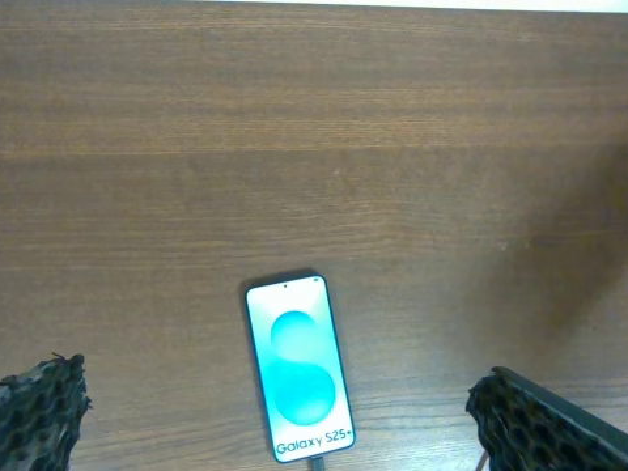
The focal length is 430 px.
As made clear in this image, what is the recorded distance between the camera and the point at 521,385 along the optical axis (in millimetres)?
89

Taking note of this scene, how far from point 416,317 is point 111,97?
0.352 meters

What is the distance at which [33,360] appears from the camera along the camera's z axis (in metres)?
0.345

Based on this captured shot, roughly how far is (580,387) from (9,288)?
1.804 ft

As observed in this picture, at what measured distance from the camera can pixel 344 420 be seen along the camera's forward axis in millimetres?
384

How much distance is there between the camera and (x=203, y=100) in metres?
0.393

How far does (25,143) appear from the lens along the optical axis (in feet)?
1.175

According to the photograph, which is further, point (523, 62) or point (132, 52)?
point (523, 62)

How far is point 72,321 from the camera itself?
0.354 m

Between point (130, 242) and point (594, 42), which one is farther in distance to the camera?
point (594, 42)

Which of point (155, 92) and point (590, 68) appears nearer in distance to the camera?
point (155, 92)

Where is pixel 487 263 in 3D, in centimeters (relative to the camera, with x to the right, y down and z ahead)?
(17.2, 2.8, 43.5)

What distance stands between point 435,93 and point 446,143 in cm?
5.3

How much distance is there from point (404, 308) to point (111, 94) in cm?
33.9

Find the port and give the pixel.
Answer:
(317,461)

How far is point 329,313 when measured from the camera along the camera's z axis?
1.280 ft

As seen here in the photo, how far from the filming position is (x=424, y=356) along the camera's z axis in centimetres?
41.4

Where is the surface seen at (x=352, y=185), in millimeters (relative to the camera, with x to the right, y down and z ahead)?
(36, -49, 414)
